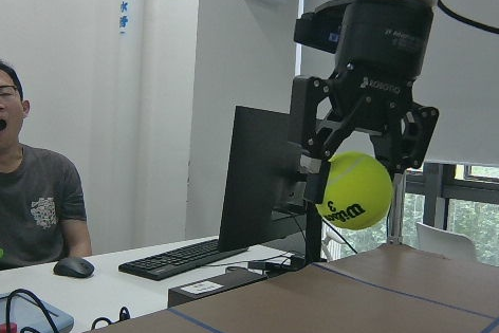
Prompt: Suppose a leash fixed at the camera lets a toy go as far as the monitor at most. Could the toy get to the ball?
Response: Yes.

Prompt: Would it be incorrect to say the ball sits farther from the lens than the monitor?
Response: Yes.

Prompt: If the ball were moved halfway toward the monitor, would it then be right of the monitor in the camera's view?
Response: Yes.

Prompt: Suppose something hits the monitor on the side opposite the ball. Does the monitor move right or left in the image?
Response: Right.

